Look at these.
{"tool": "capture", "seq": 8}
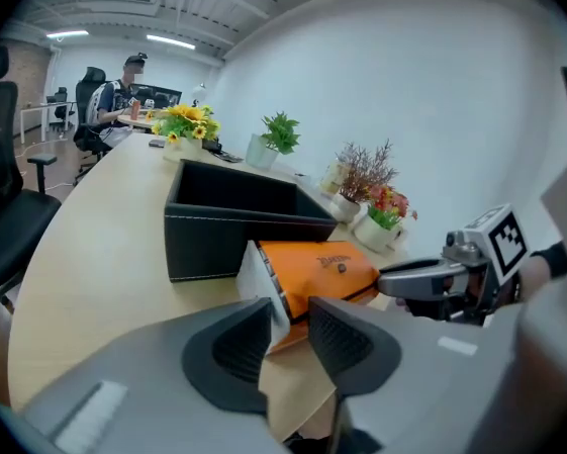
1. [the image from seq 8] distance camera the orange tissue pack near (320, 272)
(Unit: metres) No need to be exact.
0.14
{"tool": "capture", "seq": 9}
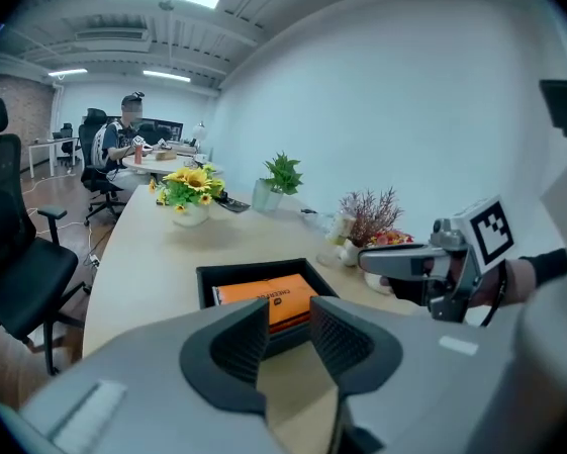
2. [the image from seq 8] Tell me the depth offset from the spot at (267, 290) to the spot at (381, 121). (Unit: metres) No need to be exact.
0.54
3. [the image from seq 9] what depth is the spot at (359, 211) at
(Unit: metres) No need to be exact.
0.42
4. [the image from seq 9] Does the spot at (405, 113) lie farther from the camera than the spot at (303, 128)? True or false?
False.
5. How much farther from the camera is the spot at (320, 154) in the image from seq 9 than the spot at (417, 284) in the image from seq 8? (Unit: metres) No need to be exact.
0.92
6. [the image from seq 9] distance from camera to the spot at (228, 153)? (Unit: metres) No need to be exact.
2.52
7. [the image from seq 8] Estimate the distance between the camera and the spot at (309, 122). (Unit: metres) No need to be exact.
1.04
